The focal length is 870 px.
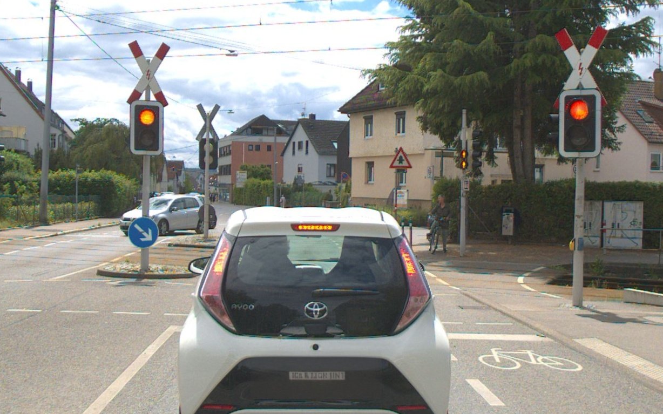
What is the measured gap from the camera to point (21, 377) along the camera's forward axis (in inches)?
291

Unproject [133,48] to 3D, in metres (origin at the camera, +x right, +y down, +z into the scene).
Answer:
(-3.88, -2.97, 17.01)

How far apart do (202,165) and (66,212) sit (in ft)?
57.0

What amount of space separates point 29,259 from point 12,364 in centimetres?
1384

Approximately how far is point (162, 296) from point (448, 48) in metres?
16.2

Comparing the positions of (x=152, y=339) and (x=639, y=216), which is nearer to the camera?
(x=152, y=339)

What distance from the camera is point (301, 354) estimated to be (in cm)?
491

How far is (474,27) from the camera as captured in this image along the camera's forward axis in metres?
25.8

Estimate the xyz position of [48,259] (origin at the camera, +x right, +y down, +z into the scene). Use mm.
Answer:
(-6954, 1234, 21311)

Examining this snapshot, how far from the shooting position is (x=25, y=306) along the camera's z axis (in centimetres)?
1206

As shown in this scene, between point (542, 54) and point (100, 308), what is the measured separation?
1686cm

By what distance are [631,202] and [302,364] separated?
77.0 feet

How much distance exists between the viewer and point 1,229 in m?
33.2

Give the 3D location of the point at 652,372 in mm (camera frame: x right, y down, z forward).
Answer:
(2979, 1468, 8166)

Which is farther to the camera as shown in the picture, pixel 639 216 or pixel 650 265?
pixel 639 216

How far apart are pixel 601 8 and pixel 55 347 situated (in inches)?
923

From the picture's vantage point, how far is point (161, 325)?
35.2 ft

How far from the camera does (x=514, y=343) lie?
9.87 m

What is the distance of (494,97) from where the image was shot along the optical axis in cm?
2829

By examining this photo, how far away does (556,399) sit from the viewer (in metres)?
7.00

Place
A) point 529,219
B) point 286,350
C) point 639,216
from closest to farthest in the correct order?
1. point 286,350
2. point 639,216
3. point 529,219

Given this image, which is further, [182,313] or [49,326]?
[182,313]

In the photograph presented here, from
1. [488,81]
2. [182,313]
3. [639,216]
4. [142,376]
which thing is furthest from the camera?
[639,216]
